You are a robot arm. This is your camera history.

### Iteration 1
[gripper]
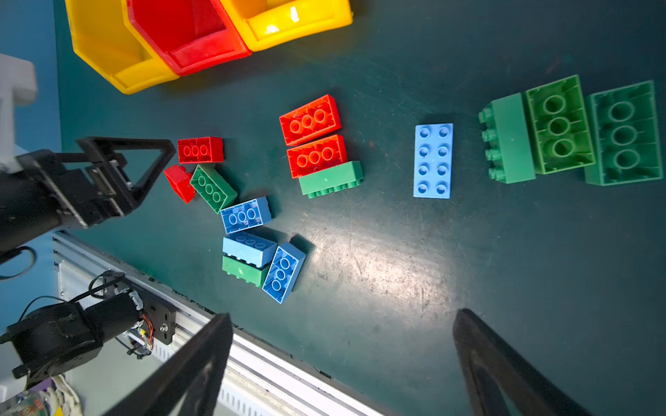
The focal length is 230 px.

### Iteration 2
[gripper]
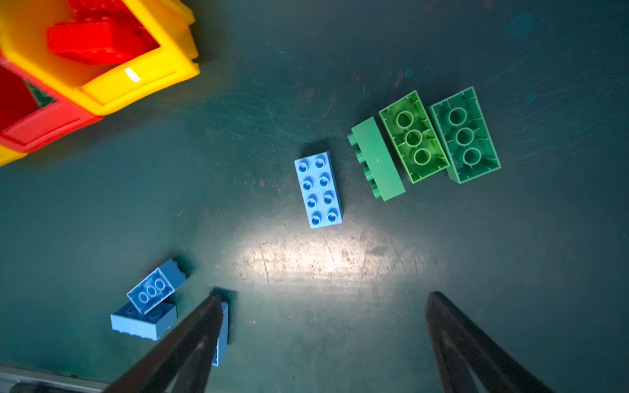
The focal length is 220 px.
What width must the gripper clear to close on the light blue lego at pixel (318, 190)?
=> Approximately 3.2 centimeters.
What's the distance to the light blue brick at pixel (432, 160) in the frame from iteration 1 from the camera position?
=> About 21.5 centimeters from the camera.
